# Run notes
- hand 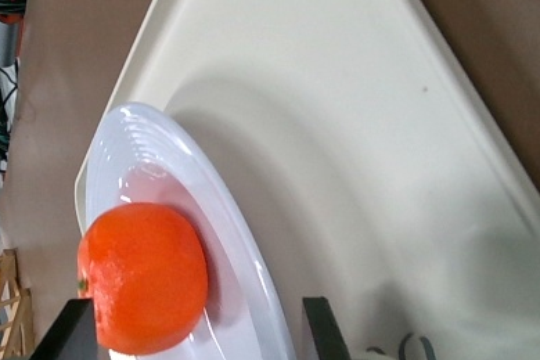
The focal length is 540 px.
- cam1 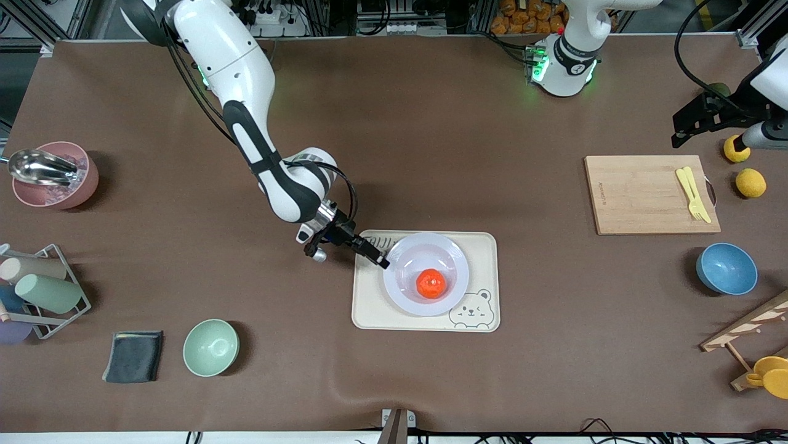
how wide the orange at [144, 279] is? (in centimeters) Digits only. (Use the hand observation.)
5.9
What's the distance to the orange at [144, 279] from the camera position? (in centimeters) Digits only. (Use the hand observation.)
23.1
